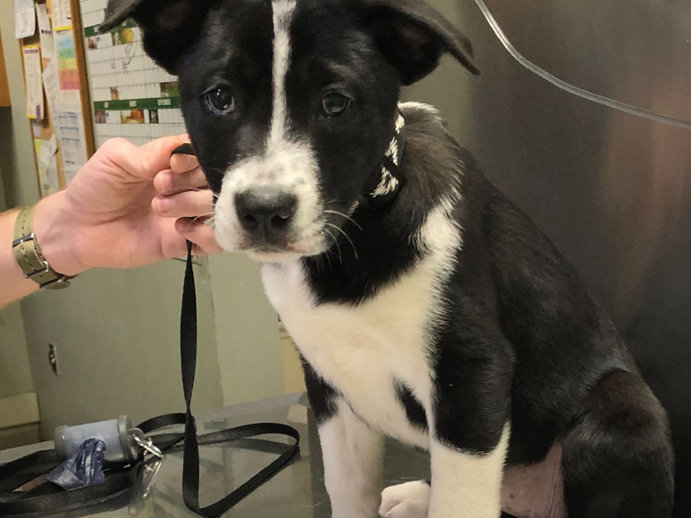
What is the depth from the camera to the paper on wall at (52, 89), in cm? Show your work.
Edge pixels: (48, 60), (54, 119)
Physical span across the line of sight ≈ 23.2 cm
Apparent span = sqrt((54 - 48)^2 + (119 - 60)^2) = 59 px
Focal length ≈ 780 px
Depth = focal length * physical span / apparent span = 780 * 23.2 / 59 = 306.7 cm
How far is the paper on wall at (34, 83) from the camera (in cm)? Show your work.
Edge pixels: (30, 45), (36, 121)
Physical span across the line of sight ≈ 31.9 cm
Apparent span = sqrt((36 - 30)^2 + (121 - 45)^2) = 76 px
Depth = focal length * physical span / apparent span = 780 * 31.9 / 76 = 327.4 cm
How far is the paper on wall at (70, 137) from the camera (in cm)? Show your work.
Edge pixels: (57, 100), (68, 182)
Physical span across the line of sight ≈ 31.0 cm
Apparent span = sqrt((68 - 57)^2 + (182 - 100)^2) = 83 px
Depth = focal length * physical span / apparent span = 780 * 31.0 / 83 = 291.3 cm
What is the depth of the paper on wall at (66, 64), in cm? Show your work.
Edge pixels: (63, 29), (70, 91)
Physical span across the line of sight ≈ 22.5 cm
Apparent span = sqrt((70 - 63)^2 + (91 - 29)^2) = 62 px
Depth = focal length * physical span / apparent span = 780 * 22.5 / 62 = 283.1 cm
